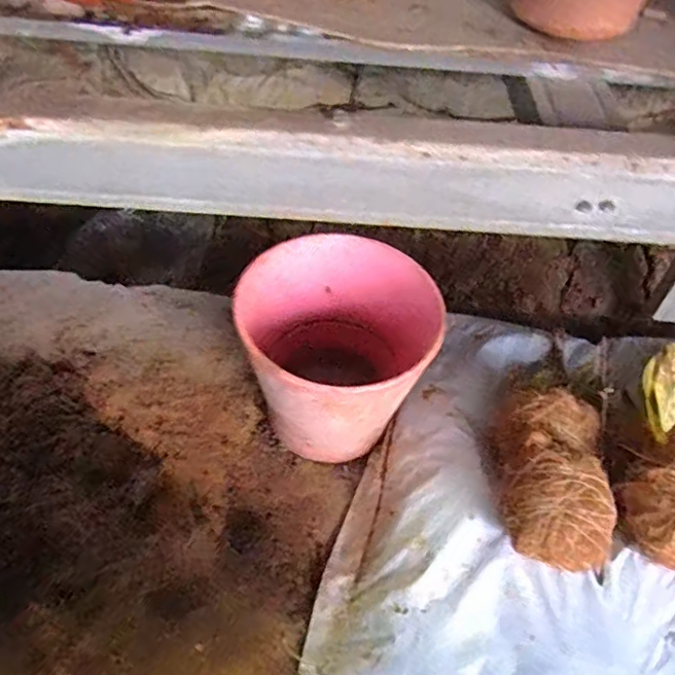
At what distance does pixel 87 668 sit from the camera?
1.366 feet

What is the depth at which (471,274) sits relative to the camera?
42.18 inches

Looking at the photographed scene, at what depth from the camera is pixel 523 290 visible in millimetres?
1076

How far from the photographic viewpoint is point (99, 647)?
16.72 inches

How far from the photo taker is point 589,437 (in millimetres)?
447

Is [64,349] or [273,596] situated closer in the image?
[273,596]

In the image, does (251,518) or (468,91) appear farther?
(468,91)

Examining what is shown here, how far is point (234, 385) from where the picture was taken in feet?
1.861

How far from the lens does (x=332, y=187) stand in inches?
17.44

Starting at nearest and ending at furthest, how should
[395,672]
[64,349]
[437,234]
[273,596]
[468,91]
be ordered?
[395,672], [273,596], [64,349], [468,91], [437,234]

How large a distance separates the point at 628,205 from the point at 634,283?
0.663 meters

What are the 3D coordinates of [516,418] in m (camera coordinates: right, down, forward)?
(0.134, 0.061, 0.449)

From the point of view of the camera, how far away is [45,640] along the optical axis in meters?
0.423

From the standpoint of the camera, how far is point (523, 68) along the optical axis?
0.535 metres

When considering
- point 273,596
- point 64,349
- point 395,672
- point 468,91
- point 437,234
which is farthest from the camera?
point 437,234

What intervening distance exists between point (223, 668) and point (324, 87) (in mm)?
740

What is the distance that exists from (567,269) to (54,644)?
0.936 m

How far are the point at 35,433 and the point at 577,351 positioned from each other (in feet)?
1.606

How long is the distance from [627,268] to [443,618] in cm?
81.3

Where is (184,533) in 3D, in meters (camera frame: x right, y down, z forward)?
(-0.121, 0.155, 0.472)

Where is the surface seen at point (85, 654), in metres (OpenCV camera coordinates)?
(-0.177, 0.223, 0.421)

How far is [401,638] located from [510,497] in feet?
0.404

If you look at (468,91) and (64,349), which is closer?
(64,349)
